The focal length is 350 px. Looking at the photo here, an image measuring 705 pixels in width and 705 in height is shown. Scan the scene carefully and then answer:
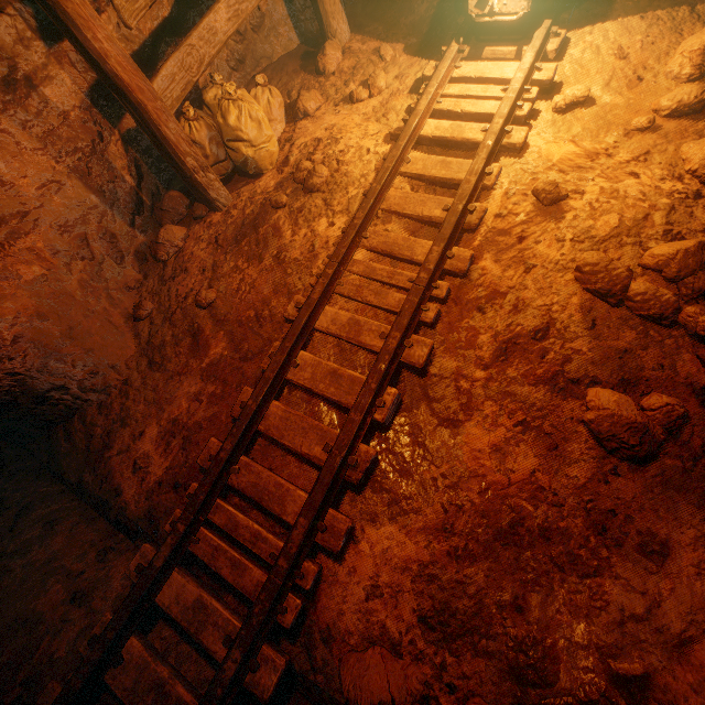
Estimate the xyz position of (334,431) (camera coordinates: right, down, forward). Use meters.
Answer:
(-0.12, 0.52, 2.32)

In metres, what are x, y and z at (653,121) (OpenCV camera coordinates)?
(2.28, -1.75, 2.67)

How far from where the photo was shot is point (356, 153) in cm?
332

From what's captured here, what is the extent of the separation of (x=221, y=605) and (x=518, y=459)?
1.95 m

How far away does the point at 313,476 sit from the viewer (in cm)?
236

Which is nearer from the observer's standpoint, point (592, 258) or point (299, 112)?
point (592, 258)

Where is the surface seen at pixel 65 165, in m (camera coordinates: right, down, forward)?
(-2.38, -1.55, 2.93)

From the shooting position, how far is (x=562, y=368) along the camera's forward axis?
2.16 meters

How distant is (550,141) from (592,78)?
2.72 feet

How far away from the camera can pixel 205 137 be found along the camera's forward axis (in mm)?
3297

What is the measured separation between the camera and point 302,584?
2008mm

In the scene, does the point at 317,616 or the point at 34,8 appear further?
the point at 34,8

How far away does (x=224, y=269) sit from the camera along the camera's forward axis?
3.30m

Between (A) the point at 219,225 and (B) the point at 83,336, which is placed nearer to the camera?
(B) the point at 83,336

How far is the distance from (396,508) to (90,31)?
3640 mm

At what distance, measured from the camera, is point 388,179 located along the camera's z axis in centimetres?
303

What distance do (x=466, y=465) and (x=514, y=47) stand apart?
12.4 feet

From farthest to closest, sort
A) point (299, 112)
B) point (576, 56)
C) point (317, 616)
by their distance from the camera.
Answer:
point (299, 112) → point (576, 56) → point (317, 616)

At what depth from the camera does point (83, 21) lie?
2.26m

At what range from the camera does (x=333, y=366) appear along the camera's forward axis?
8.22 feet

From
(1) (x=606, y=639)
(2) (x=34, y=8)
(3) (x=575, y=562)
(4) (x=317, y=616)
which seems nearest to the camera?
(1) (x=606, y=639)

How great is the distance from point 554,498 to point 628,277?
1354mm

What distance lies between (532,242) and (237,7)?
343 centimetres
